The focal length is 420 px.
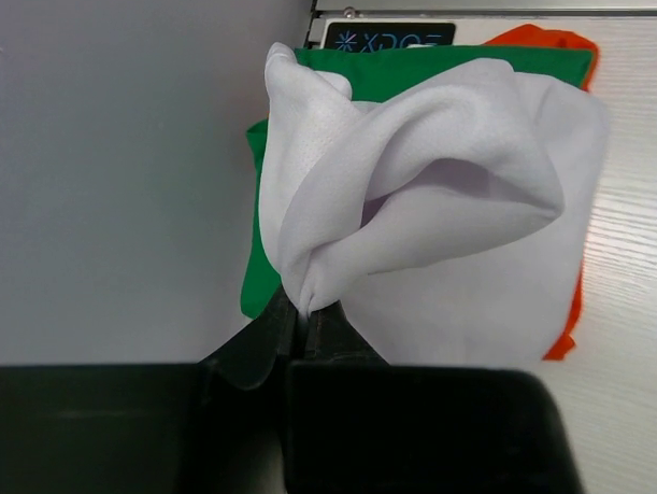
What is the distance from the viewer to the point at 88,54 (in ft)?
0.780

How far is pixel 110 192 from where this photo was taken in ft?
0.889

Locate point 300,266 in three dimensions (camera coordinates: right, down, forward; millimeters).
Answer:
(-8, 6, 123)

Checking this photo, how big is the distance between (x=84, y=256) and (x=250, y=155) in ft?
0.559

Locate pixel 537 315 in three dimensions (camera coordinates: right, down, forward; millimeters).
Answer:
(126, 42, 255)

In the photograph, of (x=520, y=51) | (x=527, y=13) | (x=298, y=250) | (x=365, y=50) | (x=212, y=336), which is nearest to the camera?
(x=298, y=250)

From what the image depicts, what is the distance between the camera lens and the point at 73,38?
229 millimetres

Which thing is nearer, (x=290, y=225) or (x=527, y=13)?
(x=290, y=225)

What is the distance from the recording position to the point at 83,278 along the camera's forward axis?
0.269 meters

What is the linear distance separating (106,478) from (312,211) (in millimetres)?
94

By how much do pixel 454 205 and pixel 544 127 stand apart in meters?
0.146

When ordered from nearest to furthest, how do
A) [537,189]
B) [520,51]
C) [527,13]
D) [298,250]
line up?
[298,250] → [537,189] → [520,51] → [527,13]

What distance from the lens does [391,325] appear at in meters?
0.254

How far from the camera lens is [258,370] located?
0.074m

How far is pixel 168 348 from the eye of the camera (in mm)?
353

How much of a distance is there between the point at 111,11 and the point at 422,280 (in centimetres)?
24.2

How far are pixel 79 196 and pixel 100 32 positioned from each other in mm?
96

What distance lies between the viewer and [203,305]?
1.241 ft

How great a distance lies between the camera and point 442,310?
0.256 m

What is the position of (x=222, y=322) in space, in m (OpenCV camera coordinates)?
(-0.102, 0.072, 0.403)

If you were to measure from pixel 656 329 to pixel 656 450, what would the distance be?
0.072 meters

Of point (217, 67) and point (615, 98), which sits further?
point (217, 67)

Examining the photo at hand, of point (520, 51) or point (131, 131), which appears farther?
point (131, 131)
